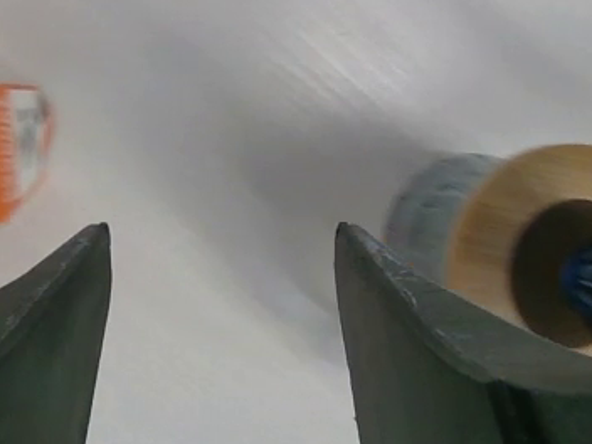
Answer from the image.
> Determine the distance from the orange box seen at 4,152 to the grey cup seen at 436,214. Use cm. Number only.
21.5
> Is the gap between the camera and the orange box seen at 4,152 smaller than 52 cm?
yes
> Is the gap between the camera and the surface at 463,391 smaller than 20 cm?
yes
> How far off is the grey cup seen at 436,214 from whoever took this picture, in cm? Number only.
35.0
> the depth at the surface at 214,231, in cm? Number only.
37.9
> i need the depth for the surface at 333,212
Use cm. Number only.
39.5
